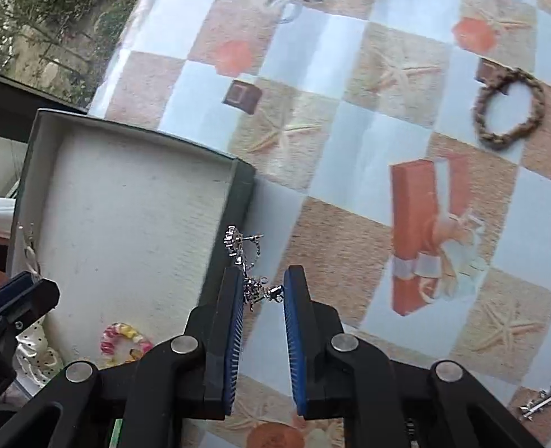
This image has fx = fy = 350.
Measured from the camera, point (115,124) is 0.224 meters away.
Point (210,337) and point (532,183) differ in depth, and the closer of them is point (210,337).
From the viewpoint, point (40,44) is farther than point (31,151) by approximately 0.988 meters.
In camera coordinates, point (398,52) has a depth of 0.205 meters.
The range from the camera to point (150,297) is 0.249 meters.
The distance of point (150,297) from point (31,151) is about 0.177 meters.
